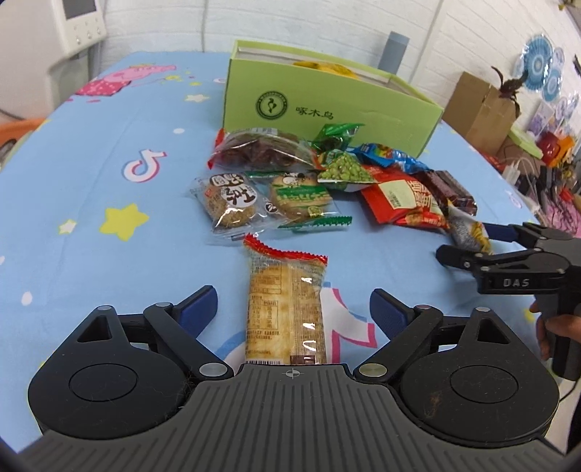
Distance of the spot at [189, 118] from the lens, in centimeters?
Around 30.3 centimeters.

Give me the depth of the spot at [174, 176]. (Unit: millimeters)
Around 223 millimeters.

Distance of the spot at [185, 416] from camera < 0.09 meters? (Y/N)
Y.

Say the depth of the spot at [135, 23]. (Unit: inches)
Around 18.3 inches.

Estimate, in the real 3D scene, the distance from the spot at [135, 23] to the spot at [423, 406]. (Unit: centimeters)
Around 84.8 centimeters.

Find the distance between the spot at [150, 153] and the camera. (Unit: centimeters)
Around 23.8 centimeters.

